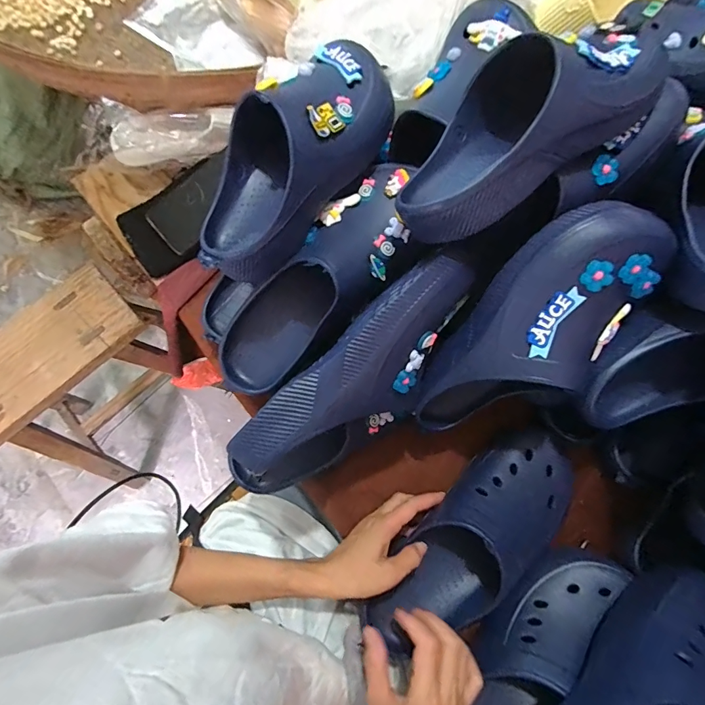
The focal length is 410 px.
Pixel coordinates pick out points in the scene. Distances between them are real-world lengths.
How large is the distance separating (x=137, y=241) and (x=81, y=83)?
21.3cm

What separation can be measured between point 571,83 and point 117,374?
4.399 ft

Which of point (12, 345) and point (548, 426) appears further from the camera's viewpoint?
point (12, 345)

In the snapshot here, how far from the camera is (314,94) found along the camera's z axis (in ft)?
1.207

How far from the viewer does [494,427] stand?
1.769ft

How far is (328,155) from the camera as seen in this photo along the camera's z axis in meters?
0.369

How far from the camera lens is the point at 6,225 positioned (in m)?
1.441

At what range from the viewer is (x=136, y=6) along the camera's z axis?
0.686 m

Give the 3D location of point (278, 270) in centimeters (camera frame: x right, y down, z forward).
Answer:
(-7.3, -8.1, 40.6)

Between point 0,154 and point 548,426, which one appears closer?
point 548,426

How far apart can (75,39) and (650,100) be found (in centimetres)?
82.7

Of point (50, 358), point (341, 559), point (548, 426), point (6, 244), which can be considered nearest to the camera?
point (341, 559)

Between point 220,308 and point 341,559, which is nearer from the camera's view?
point 341,559

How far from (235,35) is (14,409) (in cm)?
72.1

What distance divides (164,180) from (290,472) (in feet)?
1.565

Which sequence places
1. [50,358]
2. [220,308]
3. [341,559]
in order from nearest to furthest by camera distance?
[341,559] → [220,308] → [50,358]

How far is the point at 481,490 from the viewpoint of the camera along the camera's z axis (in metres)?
0.438

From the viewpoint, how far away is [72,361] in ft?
2.318

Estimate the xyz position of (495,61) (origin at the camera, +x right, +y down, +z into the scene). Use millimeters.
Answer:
(123, -250, 351)

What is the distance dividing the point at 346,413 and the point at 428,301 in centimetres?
11.9

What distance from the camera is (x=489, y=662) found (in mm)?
409

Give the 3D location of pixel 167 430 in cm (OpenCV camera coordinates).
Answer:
(-54.2, 22.8, 120.2)

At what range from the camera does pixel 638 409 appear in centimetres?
40.9
